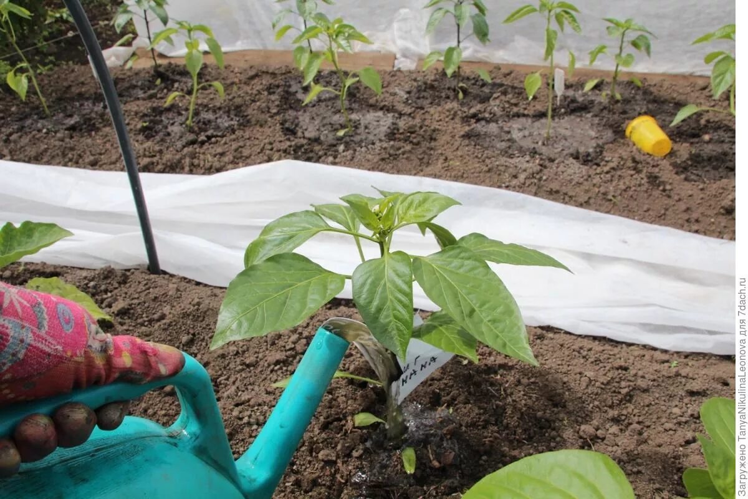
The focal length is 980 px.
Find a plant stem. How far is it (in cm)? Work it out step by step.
Location: (550, 87)
Edge pixels: (550, 9), (550, 139)
Span in pixels = 139 − 9 = 130 px
Real span ≈ 20.6 cm
Depth = focal length × real span / span in pixels = 980 × 20.6 / 130 = 155.3 cm
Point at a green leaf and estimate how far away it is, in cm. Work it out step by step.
Location: (273, 296)
Edge pixels: (210, 342), (337, 274)
Span in pixels = √((337 − 210)² + (342 − 274)²) = 144 px
Real span ≈ 13.1 cm
Depth = focal length × real span / span in pixels = 980 × 13.1 / 144 = 89.2 cm
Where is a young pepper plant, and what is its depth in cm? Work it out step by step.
Location: (384, 280)
Edge pixels: (243, 271), (566, 269)
Span in pixels = √((566 − 243)² + (271 − 269)²) = 323 px
Real span ≈ 29.4 cm
Depth = focal length × real span / span in pixels = 980 × 29.4 / 323 = 89.2 cm
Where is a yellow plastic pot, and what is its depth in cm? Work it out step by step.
Location: (648, 136)
Edge pixels: (631, 121), (669, 152)
Span in pixels = √((669 − 631)² + (152 − 121)²) = 49 px
Real span ≈ 7.5 cm
Depth = focal length × real span / span in pixels = 980 × 7.5 / 49 = 150.0 cm
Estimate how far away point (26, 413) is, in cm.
74.0
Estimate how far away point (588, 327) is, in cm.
119.8
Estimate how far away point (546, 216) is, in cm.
134.7
